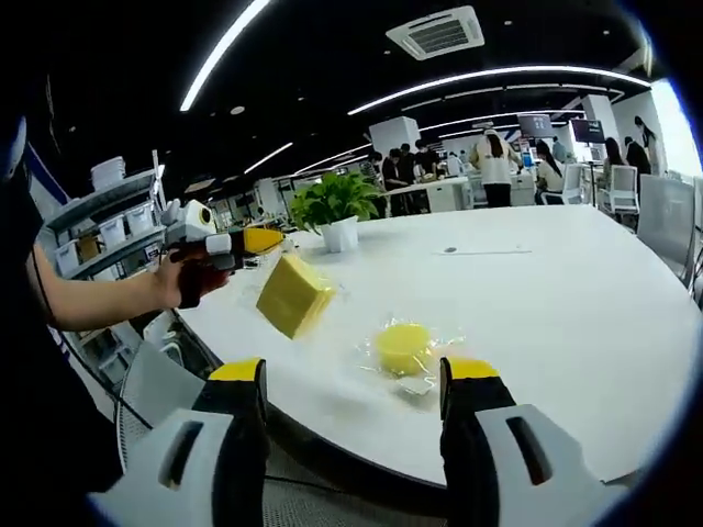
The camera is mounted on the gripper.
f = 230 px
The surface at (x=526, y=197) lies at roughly 2346 mm from the camera.
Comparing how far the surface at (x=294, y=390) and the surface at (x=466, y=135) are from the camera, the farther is the surface at (x=466, y=135).
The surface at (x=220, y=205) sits 5260 mm from the camera.
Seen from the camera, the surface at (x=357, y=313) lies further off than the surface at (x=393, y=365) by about 186 mm.
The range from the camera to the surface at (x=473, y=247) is 616 mm.
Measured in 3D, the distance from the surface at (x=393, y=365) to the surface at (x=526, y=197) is 3189 mm.
